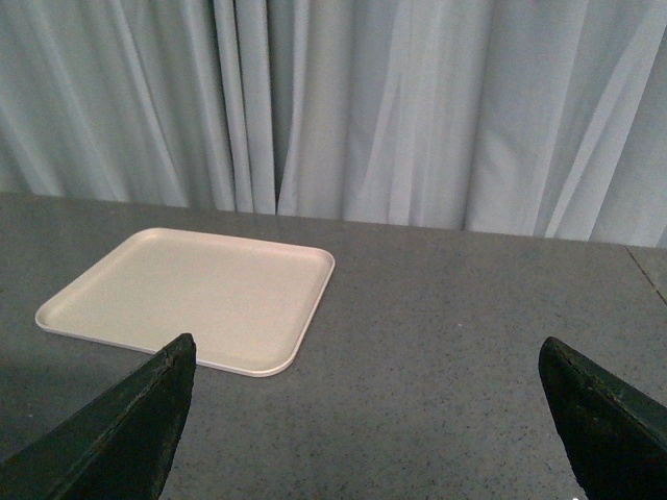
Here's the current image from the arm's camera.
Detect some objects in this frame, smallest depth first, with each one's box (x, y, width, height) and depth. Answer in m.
- beige plastic tray: [35, 228, 300, 149], 0.493 m
- white curtain: [0, 0, 667, 246], 0.508 m

